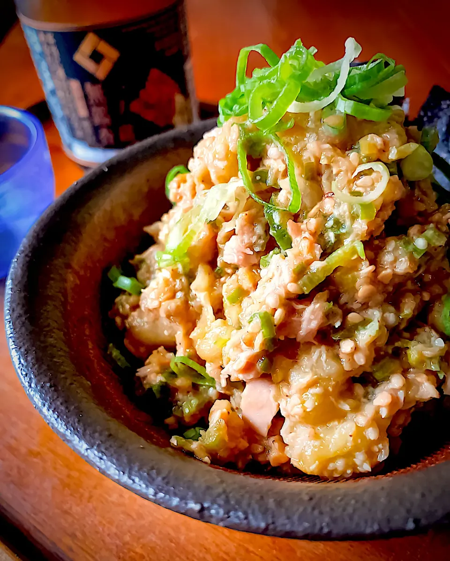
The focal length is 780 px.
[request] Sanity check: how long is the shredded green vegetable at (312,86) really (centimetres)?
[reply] I make the shredded green vegetable at (312,86) about 4.8 centimeters.
